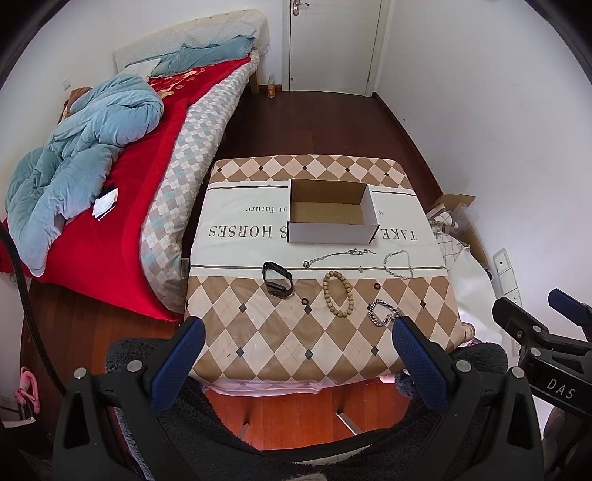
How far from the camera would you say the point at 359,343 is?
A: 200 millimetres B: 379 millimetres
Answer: B
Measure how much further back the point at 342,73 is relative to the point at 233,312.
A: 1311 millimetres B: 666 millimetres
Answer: A
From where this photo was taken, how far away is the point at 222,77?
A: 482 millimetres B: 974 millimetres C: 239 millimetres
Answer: B
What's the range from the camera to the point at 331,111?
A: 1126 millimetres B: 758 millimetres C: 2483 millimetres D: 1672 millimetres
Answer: D
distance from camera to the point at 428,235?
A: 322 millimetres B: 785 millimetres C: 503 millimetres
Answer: C
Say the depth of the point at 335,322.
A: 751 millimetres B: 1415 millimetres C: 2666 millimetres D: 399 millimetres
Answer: D
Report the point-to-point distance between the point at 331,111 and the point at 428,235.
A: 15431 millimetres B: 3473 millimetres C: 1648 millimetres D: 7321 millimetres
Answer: C
